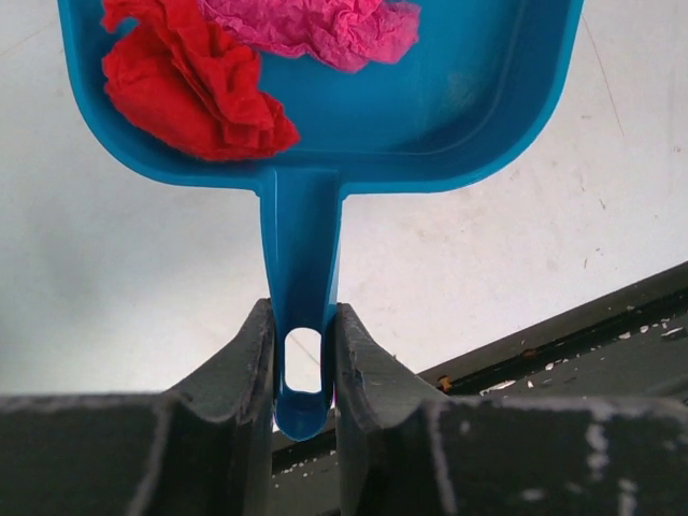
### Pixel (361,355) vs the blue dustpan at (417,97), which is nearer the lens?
Pixel (361,355) is closer.

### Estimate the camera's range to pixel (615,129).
That's 31.0 cm.

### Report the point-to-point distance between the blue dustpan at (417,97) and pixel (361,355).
7.4 cm or so.

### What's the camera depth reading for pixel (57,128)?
The depth is 29.5 cm.

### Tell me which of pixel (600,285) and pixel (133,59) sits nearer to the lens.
The nearer one is pixel (133,59).

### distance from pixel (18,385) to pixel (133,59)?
It's about 30.1 cm.

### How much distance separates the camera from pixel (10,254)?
Close to 29.9 cm.

